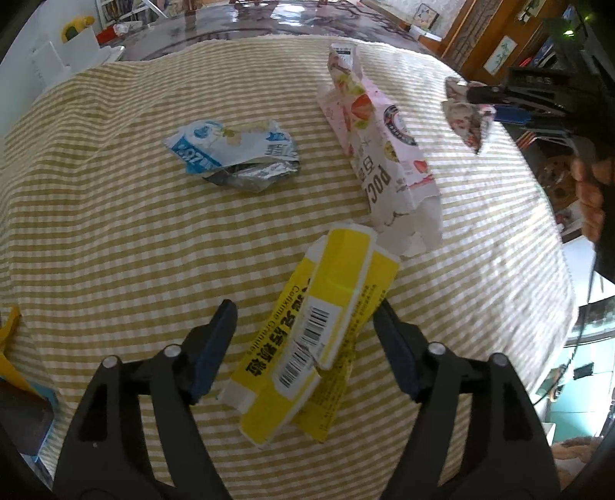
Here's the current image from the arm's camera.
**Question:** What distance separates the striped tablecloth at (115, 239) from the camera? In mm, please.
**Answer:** It's roughly 132 mm from the lens.

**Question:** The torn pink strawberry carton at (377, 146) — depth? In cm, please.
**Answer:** Roughly 13.1 cm.

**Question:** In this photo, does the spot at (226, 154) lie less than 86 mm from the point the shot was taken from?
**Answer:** No

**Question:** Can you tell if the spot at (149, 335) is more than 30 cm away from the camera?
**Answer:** No

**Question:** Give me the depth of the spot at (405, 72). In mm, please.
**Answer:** Looks like 259 mm.

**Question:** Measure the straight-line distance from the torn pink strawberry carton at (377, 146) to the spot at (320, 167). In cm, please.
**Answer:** Straight line: 5.4 cm.

